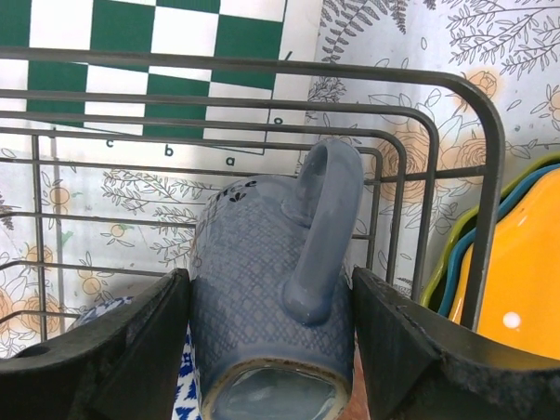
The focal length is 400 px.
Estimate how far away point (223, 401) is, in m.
0.12
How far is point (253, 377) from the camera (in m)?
0.12
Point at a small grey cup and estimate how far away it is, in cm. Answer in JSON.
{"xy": [280, 297], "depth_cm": 11.9}
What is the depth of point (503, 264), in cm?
20.1
